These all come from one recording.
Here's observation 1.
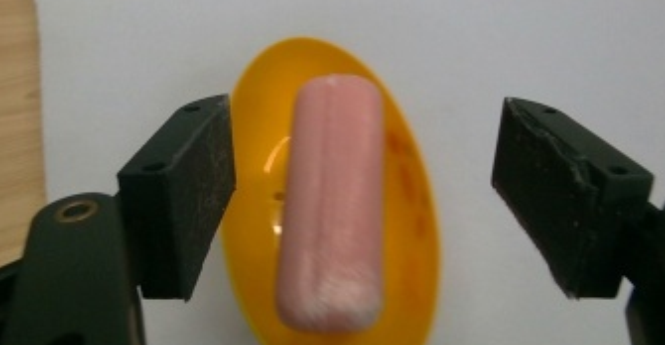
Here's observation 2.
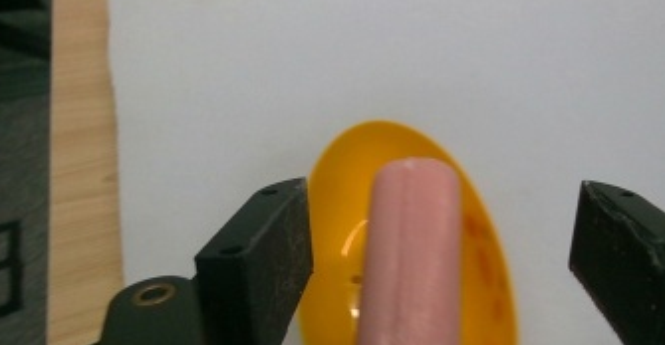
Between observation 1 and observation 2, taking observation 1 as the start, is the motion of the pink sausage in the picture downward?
yes
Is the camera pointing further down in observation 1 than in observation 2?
yes
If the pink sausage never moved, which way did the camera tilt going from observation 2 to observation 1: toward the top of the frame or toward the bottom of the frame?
toward the bottom of the frame
